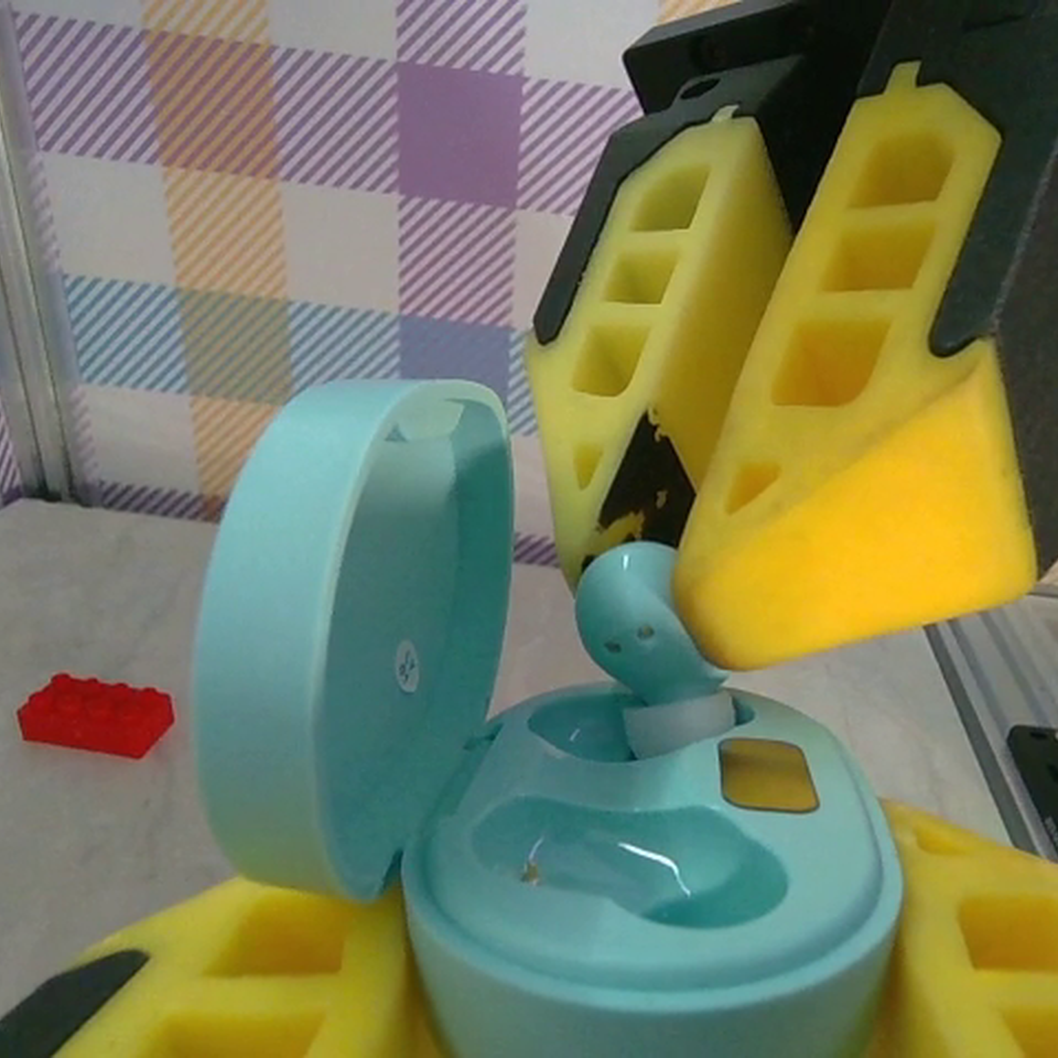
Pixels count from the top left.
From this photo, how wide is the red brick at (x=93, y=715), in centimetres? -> Roughly 3.6 cm.
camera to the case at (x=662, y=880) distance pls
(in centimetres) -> Close to 6.9 cm.
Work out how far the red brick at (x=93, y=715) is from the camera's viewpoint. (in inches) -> 17.3 in from the camera.
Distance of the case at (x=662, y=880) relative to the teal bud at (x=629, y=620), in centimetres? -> 2.6 cm
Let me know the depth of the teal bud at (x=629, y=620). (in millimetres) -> Its depth is about 87 mm.
